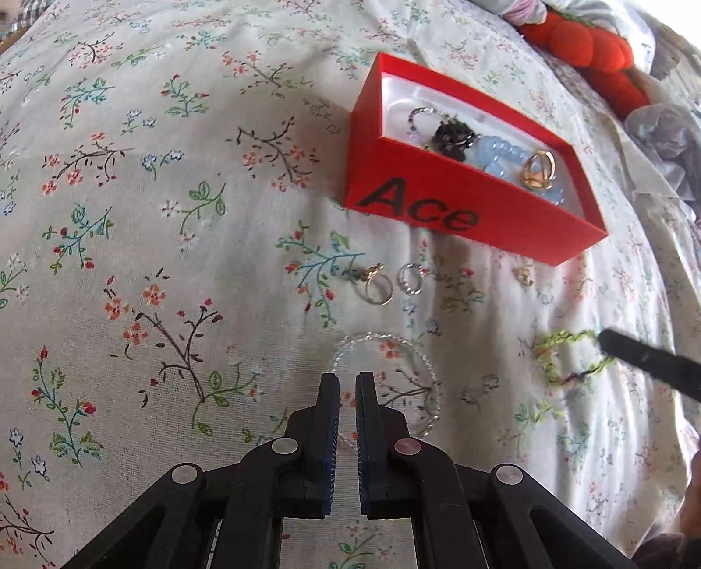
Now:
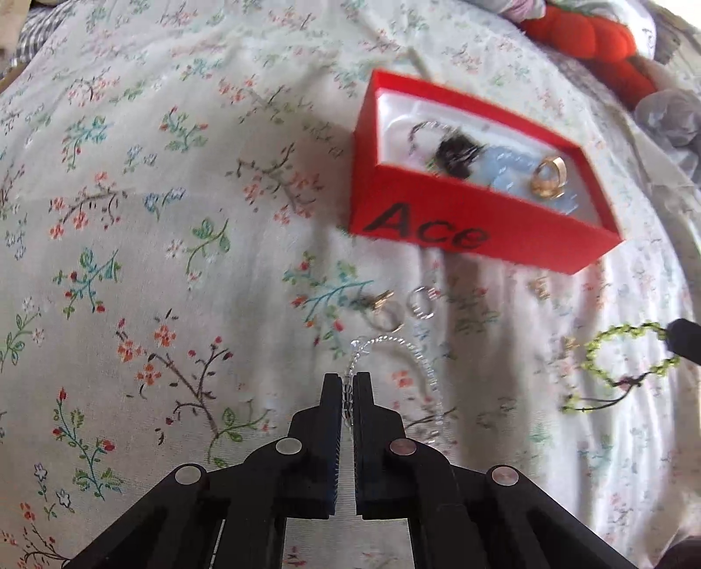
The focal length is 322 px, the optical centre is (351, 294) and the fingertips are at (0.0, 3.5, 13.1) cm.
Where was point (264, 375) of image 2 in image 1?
[253, 339]
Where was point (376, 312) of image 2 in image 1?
[366, 284]
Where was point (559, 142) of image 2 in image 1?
[550, 139]
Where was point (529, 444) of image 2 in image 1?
[511, 423]
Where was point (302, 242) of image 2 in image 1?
[297, 211]
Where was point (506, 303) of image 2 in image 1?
[491, 285]
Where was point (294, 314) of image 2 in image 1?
[286, 280]
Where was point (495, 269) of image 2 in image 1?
[482, 253]
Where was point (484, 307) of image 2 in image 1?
[470, 287]
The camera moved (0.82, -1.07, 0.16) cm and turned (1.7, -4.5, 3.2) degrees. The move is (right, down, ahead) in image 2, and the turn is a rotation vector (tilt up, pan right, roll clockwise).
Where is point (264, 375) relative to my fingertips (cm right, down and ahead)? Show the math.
Same point in image 1: (253, 339)
Lens distortion: too large to triangulate
Depth by eye ≈ 14.1 cm
Right of the camera ≈ -4.0 cm
Down from the camera ≈ 3.7 cm
From the fingertips = (right, down, depth) − fingertips = (-4.0, 3.7, 14.1) − (0.0, 3.5, 13.1) = (-4.0, 0.2, 1.0) cm
If I closed now, would that point be between the fingertips? maybe
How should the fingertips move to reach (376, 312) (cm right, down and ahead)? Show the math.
Same point in image 1: (366, 284)
Lens distortion: small
With the camera's turn undone = (366, 284) rotated by (-1.7, 4.5, -3.2) degrees = (391, 292)
Shift in y = 292 − 312 = -20 px
Pixels from centre = 292 − 294 = -2 px
Depth = (focal length × move down − pixels from centre × move ahead) ÷ shift = (322 × (-1.07) − (-2) × 0.16) ÷ (-20) = (-344.54 − (-0.32)) ÷ (-20) = -344.22 ÷ (-20) = 17.2 cm
Right of the camera = (x − centre x) × depth ÷ focal length = (376 − 351) × 17.2 ÷ 322 = 1.3 cm
Down from the camera = (y − centre y) × depth ÷ focal length = (312 − 294) × 17.2 ÷ 322 = 1.0 cm
From the fingertips = (right, down, depth) − fingertips = (1.3, 1.0, 17.2) − (0.0, 3.5, 13.1) = (1.3, -2.5, 4.1) cm
If I closed now, would that point be between the fingertips? no
